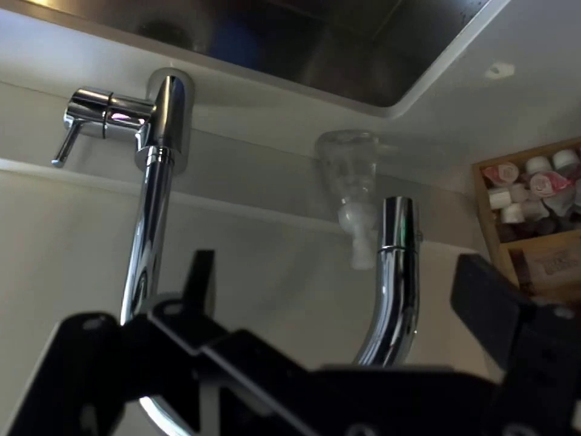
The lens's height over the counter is 390 millimetres.
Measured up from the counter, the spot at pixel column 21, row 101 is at 22 millimetres.
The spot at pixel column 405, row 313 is 299 millimetres above the counter.
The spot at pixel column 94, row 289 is 219 millimetres above the counter.
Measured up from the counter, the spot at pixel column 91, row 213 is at 134 millimetres.
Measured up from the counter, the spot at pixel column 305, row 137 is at 0 millimetres.
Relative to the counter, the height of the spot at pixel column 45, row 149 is 79 millimetres.
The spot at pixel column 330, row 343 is 253 millimetres above the counter.
